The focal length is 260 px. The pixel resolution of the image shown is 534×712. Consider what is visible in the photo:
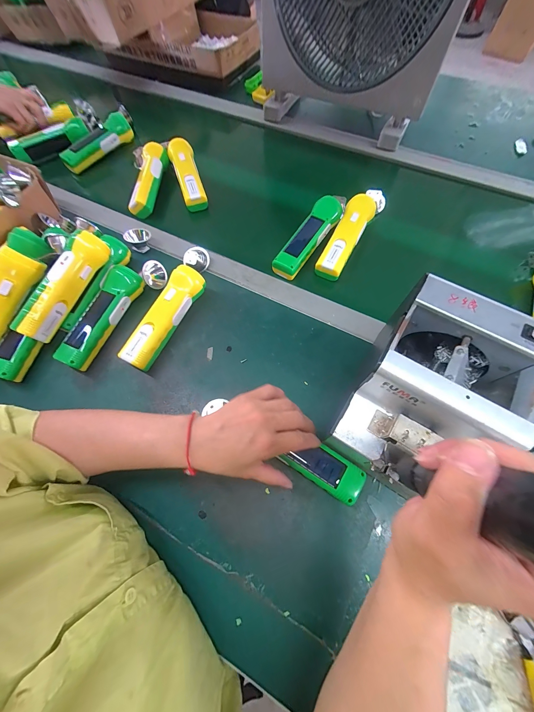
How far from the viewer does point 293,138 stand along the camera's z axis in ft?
1.97

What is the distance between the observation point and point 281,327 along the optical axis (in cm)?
40.2

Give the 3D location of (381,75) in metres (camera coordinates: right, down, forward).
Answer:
(0.226, -0.553, 0.519)

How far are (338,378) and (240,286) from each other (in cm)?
21.9

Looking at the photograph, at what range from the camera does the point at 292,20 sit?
0.52 metres

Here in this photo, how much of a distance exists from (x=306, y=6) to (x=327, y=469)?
81.7 centimetres

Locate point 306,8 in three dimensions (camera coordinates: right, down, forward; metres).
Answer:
(0.075, -0.663, 0.503)

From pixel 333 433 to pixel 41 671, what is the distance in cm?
24.6

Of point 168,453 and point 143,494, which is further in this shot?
point 143,494

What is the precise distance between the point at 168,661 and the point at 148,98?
1.07 meters

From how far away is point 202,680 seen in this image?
0.20m

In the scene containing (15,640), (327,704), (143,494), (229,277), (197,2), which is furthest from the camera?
(197,2)

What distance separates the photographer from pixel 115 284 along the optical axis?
0.41 m

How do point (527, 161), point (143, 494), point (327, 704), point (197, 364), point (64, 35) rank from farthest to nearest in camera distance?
point (64, 35)
point (527, 161)
point (197, 364)
point (143, 494)
point (327, 704)

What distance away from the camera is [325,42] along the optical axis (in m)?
0.54

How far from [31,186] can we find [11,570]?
55.1 centimetres

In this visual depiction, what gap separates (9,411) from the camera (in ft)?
0.86

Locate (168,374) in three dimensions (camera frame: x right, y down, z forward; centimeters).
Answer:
(-14.3, 2.7, 38.2)

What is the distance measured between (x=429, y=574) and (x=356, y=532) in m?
0.18

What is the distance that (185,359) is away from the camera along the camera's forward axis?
0.39 m

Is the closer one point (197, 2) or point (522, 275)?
point (522, 275)

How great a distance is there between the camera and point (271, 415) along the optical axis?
260mm

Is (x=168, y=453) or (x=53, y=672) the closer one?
(x=53, y=672)
